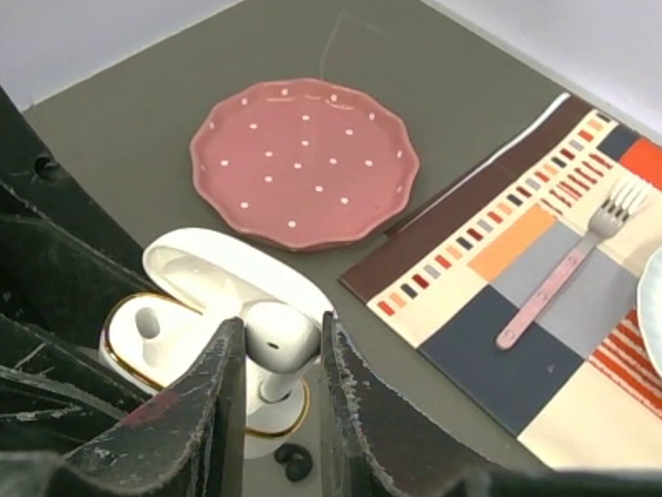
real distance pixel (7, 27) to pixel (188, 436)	63.7cm
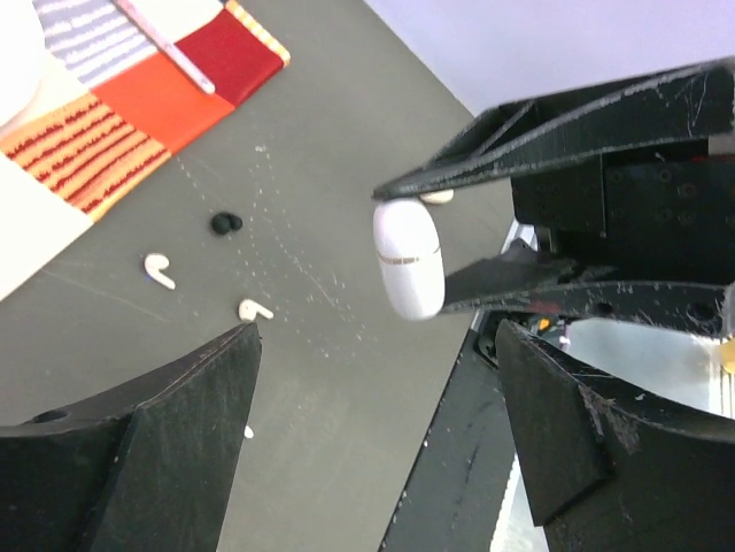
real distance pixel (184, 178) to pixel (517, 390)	37.2cm
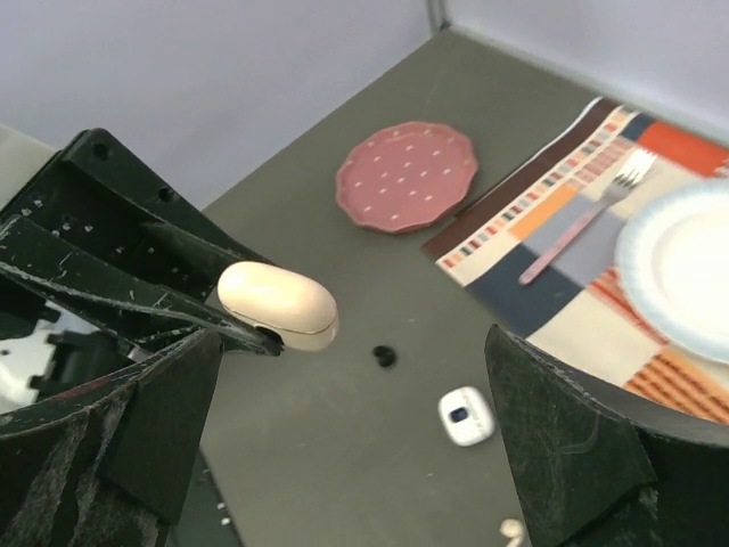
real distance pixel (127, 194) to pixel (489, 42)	72.7cm
